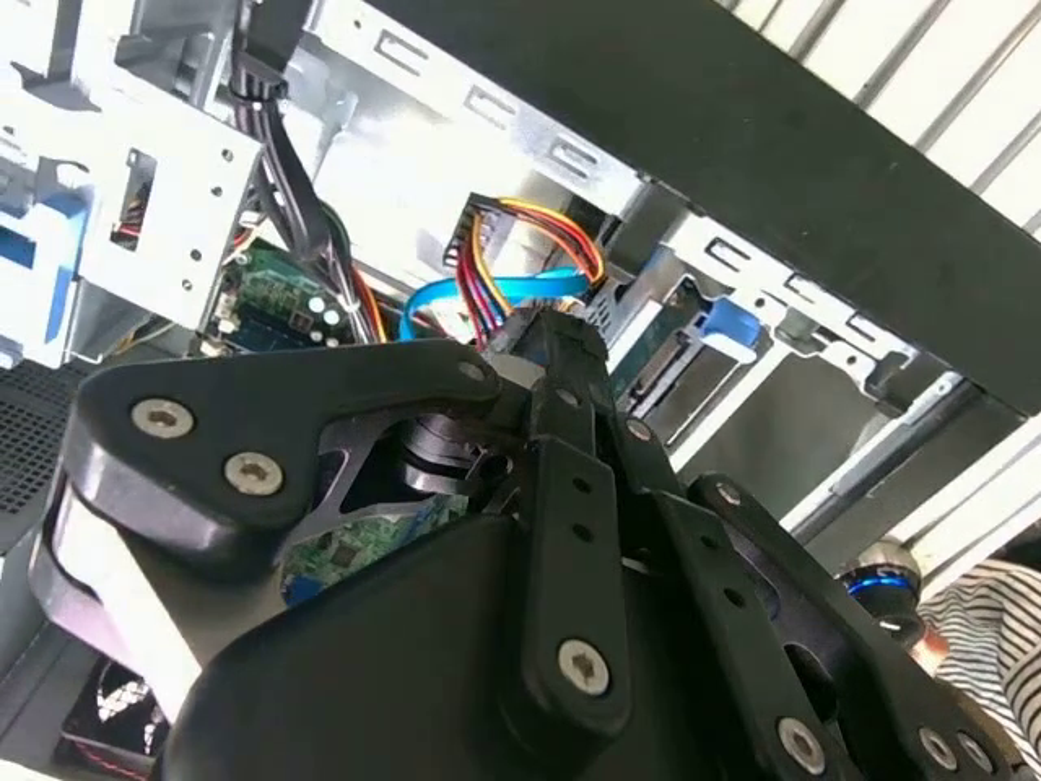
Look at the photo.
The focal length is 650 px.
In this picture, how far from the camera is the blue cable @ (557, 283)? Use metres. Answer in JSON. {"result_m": 0.238}
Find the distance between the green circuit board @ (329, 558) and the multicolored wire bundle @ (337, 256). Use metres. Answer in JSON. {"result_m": 0.256}
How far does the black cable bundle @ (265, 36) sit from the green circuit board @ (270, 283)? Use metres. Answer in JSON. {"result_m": 0.212}
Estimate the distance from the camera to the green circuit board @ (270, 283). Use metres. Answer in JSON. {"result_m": 0.337}
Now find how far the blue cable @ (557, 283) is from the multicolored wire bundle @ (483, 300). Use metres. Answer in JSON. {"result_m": 0.068}
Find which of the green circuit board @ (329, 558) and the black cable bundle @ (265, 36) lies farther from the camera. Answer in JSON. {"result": "green circuit board"}
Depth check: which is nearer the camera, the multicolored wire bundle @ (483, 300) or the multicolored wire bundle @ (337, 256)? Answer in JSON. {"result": "multicolored wire bundle @ (483, 300)"}
